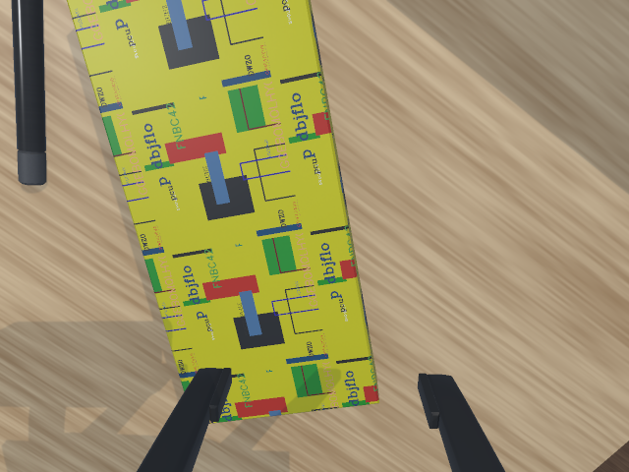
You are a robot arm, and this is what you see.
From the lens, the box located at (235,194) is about 16.2 cm away.
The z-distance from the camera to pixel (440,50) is 16.6 cm.
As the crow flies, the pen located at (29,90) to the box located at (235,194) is 8.9 cm.
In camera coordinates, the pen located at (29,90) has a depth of 17.1 cm.
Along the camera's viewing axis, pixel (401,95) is 17.1 cm out.
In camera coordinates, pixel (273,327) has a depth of 17.5 cm.
